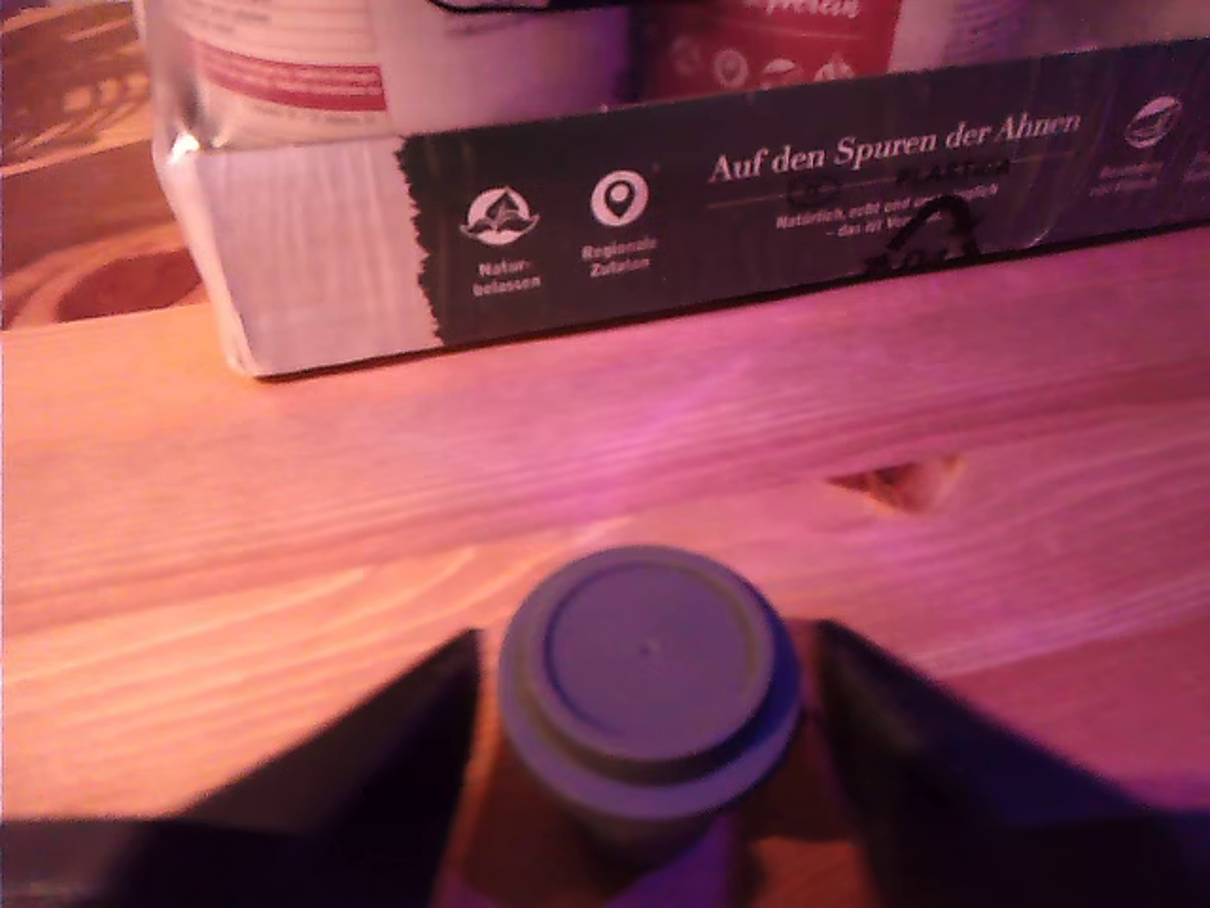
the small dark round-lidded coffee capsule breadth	0.034 meters
